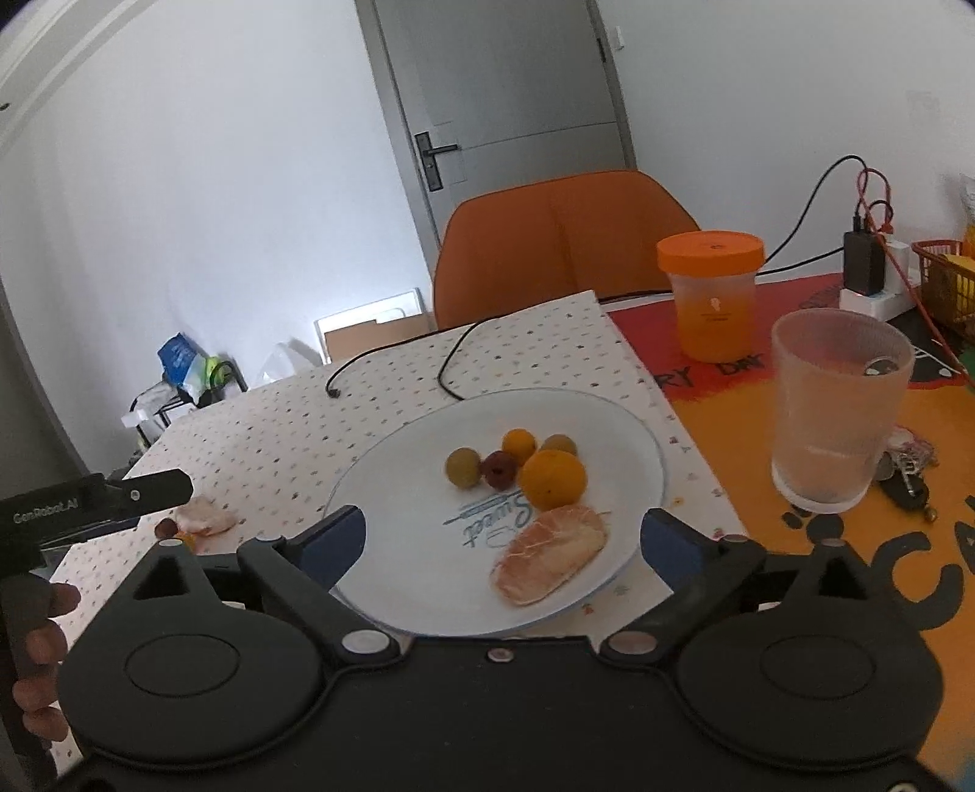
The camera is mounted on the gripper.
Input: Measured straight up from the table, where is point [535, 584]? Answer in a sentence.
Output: Its height is 1.9 cm.
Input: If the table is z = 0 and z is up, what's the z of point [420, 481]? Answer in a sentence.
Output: It's 1.6 cm up.
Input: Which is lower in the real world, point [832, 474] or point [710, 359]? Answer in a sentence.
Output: It's point [710, 359].
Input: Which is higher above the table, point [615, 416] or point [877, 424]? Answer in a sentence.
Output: It's point [877, 424].
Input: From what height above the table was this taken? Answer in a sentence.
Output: The camera is at 20.8 cm.
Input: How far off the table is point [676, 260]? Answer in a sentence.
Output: Its height is 9.7 cm.
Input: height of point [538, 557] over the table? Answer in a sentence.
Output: It's 2.5 cm up.
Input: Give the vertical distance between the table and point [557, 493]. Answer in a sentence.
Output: Its height is 2.9 cm.
